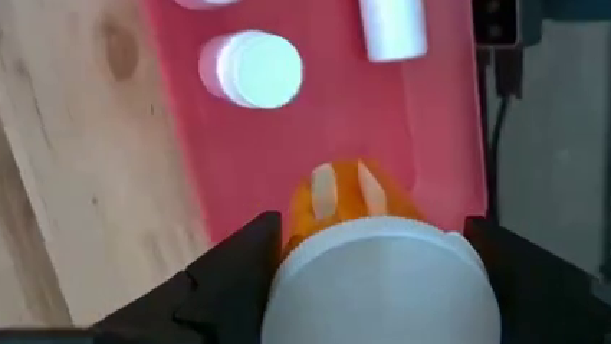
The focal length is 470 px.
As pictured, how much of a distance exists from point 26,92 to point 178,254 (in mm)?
126

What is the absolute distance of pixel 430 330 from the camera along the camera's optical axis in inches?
3.13

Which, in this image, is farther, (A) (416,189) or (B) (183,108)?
(A) (416,189)

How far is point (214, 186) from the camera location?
30.6 cm

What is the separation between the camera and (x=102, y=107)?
0.269 meters

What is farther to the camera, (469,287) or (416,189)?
(416,189)

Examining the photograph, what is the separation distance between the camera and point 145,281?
30.1cm

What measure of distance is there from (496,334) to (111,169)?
0.248m

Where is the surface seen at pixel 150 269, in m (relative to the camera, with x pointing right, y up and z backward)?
(-0.096, -0.061, -0.300)

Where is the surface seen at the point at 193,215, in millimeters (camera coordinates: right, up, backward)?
(-71, -27, -304)

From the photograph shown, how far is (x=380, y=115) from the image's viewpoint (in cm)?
34.6

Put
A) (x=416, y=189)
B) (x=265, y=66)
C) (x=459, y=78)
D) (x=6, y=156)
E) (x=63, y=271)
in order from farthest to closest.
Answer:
(x=416, y=189)
(x=459, y=78)
(x=63, y=271)
(x=6, y=156)
(x=265, y=66)

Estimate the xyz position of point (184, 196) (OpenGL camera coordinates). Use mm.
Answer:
(-75, -15, -299)

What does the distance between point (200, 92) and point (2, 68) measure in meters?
0.101

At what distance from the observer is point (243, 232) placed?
0.311 ft

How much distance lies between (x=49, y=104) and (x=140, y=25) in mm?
65

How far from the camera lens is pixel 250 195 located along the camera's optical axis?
1.041 feet

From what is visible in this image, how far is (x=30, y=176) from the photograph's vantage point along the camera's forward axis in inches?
10.32

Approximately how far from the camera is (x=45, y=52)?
252 mm

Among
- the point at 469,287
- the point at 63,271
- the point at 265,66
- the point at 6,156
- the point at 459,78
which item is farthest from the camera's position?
the point at 459,78

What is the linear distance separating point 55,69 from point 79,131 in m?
0.035

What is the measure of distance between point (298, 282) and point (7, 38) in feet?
0.787

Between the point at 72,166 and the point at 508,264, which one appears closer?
the point at 508,264
